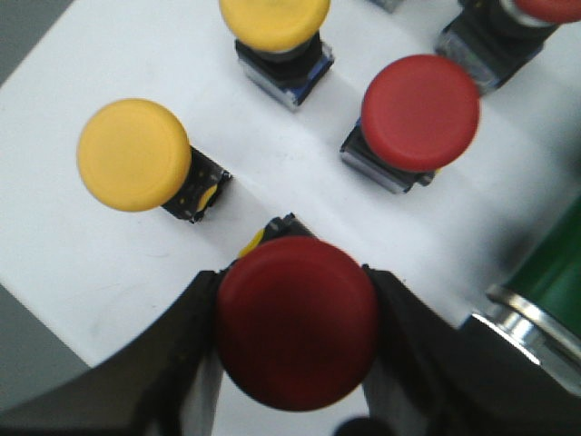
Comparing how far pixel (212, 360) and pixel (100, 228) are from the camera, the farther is pixel (100, 228).
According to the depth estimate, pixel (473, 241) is 21.5 centimetres from the camera.
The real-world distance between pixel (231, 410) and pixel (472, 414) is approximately 17.7 centimetres.
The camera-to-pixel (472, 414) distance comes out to 6.2 centimetres.
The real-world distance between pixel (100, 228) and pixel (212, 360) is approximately 14.4 centimetres.
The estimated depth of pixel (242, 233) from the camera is 22.1 centimetres.
